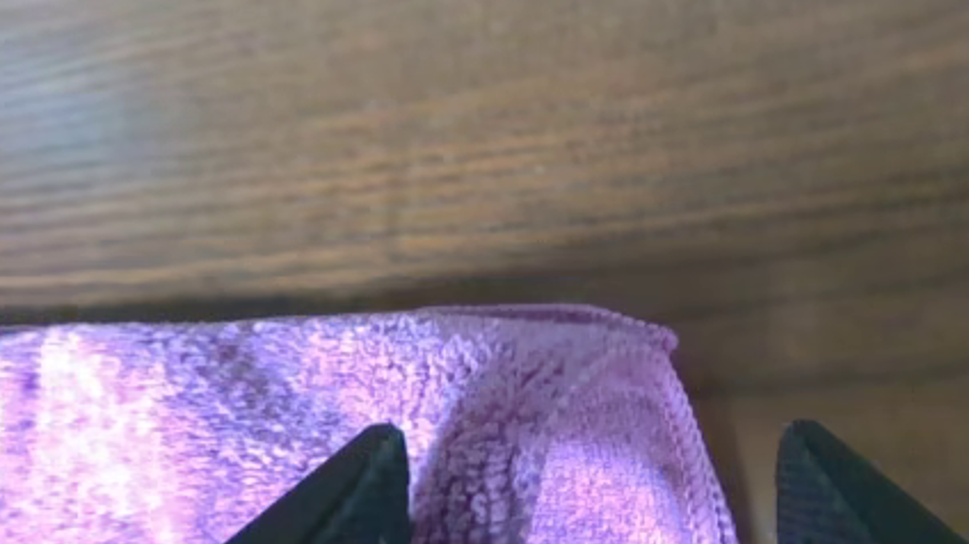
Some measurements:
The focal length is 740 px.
**Question:** How far from the tips of my gripper is the cloth at pixel [78, 449]?
**Answer:** about 14.6 centimetres

